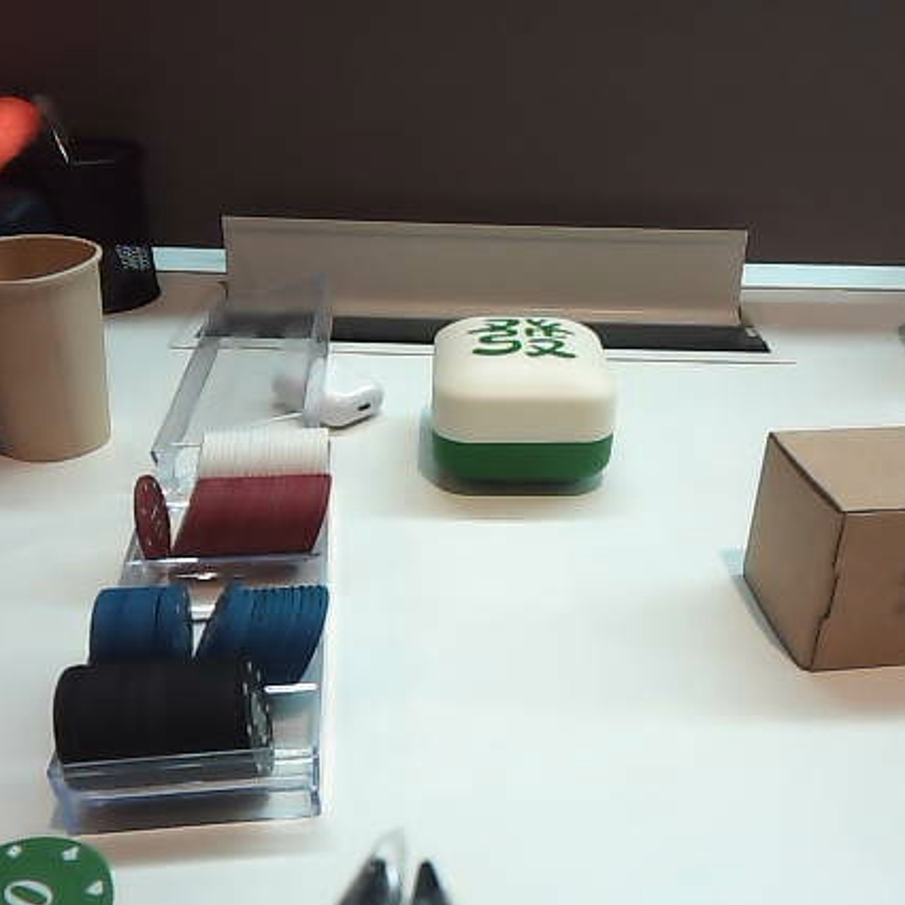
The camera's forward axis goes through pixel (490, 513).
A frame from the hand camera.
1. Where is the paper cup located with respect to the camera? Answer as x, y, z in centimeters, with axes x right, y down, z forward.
(-21.1, -7.8, 44.0)
